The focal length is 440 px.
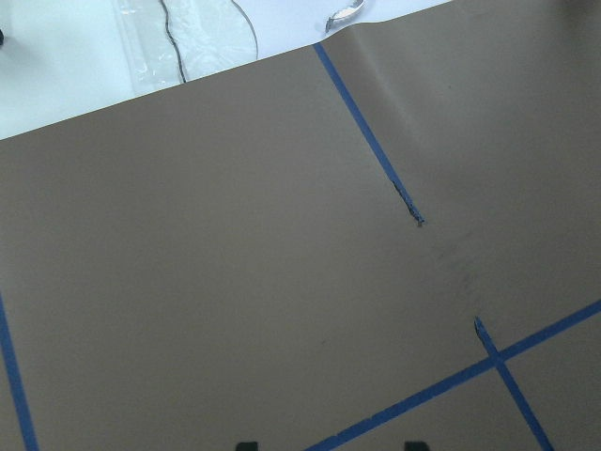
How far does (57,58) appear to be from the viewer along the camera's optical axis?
62.0 cm

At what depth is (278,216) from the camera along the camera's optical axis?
44.5 centimetres

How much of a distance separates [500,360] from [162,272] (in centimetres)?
32.9

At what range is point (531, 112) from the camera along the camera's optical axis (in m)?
0.512

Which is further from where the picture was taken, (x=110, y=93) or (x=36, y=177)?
(x=110, y=93)

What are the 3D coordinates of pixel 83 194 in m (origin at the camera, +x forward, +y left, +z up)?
(0.438, 0.219, 0.033)

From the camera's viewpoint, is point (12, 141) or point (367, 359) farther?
point (12, 141)

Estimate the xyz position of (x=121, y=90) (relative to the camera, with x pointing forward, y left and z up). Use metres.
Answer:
(0.605, 0.248, 0.190)

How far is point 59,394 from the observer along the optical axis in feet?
1.231

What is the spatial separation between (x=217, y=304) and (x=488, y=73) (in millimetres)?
417

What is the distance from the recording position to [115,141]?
1.514 feet

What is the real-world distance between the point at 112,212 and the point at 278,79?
0.235m

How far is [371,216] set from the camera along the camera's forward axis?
452 mm

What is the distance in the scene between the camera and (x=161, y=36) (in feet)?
2.118

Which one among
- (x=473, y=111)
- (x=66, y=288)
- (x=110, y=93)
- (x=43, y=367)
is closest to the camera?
(x=43, y=367)

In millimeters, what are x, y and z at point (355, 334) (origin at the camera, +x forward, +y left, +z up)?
(409, -51, -100)

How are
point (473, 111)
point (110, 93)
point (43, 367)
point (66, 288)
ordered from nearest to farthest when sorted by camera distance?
point (43, 367), point (66, 288), point (473, 111), point (110, 93)

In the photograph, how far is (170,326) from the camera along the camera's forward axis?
40.0 centimetres

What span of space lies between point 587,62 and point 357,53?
0.958 feet

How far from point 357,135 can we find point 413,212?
0.106 meters

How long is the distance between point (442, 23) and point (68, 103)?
0.505 meters

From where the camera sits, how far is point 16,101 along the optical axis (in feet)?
1.933

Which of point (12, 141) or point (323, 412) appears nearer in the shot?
point (323, 412)
